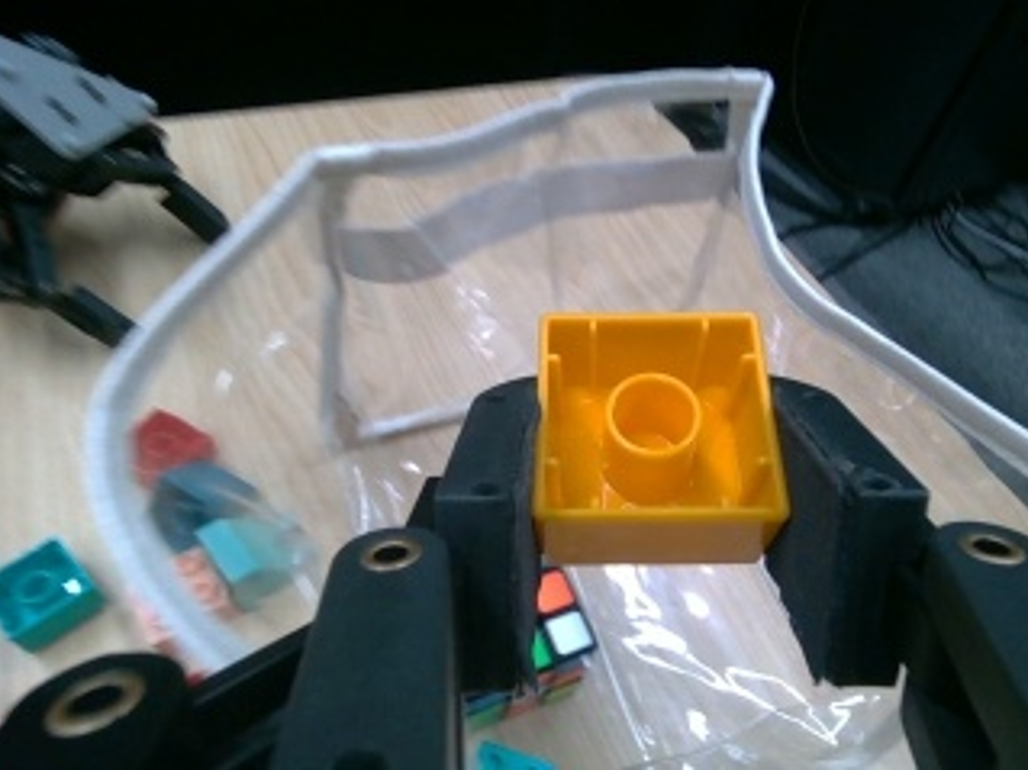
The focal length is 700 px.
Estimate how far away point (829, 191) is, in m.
1.692
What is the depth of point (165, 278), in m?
0.428
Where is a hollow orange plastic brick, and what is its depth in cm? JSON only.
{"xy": [662, 488], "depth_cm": 9.7}
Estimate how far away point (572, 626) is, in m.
0.278
